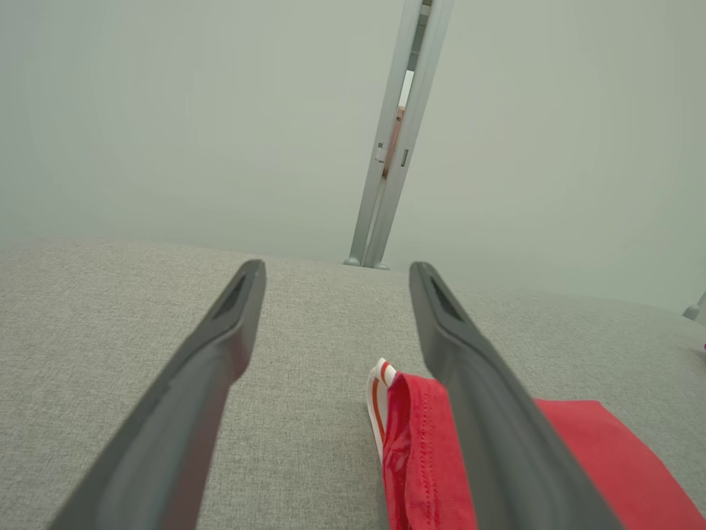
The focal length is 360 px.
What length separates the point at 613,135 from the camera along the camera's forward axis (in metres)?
0.786

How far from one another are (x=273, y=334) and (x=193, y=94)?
21.49 inches

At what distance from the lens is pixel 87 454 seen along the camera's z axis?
0.203m

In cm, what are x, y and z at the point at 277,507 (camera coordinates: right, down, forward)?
(-4.4, 14.1, 20.7)

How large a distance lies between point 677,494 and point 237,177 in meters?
0.742

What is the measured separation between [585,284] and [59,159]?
1.248m

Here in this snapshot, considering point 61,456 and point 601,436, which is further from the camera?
point 601,436

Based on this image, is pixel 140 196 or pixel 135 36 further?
pixel 140 196

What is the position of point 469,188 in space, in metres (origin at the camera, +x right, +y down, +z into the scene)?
(0.253, -0.167, 0.798)

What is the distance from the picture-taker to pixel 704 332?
59.0 centimetres

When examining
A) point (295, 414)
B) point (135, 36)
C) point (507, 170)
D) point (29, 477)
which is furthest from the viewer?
point (507, 170)

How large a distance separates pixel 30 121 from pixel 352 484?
0.838m

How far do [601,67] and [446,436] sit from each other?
2.726 feet

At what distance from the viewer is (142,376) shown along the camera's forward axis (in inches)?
10.19

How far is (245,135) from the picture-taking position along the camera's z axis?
27.15 inches

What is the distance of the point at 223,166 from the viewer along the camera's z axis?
2.330 feet

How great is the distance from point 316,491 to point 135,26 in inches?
29.72

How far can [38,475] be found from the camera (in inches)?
7.35

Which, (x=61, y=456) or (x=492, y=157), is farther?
(x=492, y=157)

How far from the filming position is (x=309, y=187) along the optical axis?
29.74 inches

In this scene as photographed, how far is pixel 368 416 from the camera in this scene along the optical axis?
0.275 m

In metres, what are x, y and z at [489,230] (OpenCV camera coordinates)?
(0.313, -0.082, 0.850)

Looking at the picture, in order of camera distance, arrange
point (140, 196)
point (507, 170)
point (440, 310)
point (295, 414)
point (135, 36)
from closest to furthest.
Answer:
point (440, 310) < point (295, 414) < point (135, 36) < point (140, 196) < point (507, 170)
